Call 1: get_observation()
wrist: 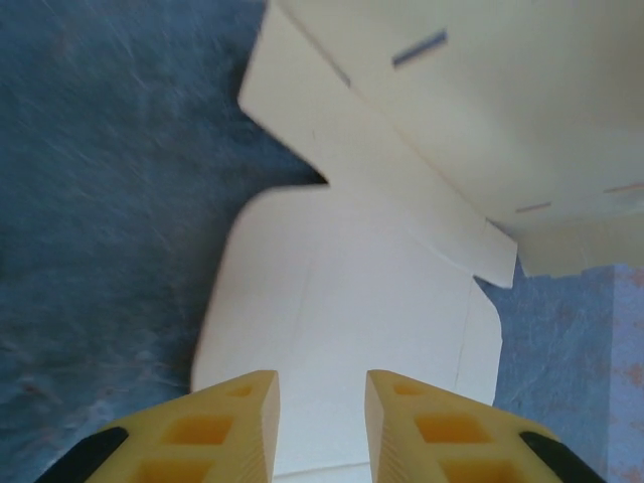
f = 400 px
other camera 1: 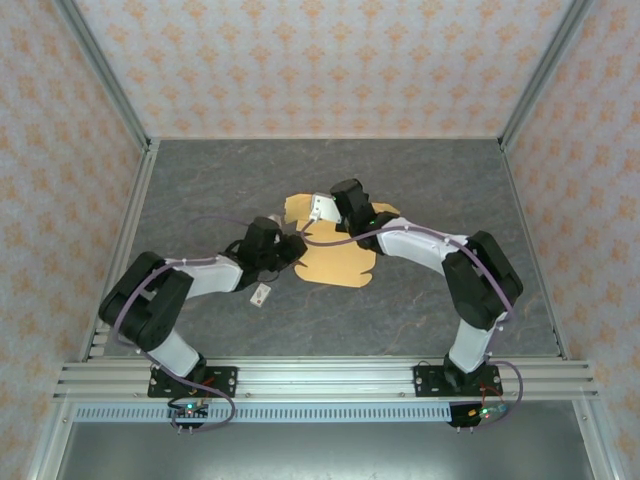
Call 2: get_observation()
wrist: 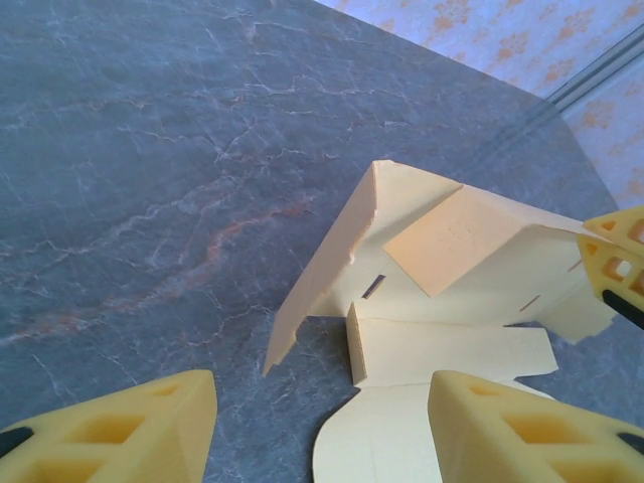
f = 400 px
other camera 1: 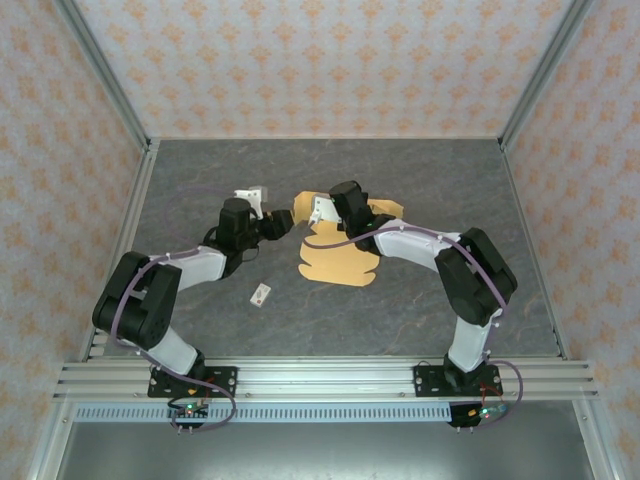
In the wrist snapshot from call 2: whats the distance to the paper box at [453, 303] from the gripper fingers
Around 172 mm
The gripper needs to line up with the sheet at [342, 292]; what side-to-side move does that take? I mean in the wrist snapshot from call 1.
Right by 8 mm
